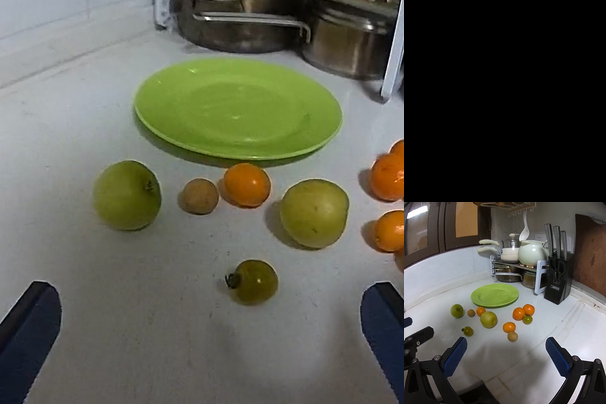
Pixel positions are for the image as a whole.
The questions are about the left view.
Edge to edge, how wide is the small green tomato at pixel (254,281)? Approximately 3.0cm
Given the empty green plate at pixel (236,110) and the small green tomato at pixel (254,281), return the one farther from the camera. The empty green plate
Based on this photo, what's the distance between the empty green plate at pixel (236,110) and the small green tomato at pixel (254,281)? Approximately 23.9cm
